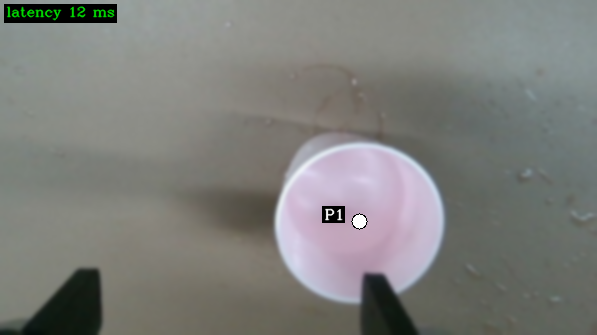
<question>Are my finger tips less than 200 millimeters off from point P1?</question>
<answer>Yes</answer>
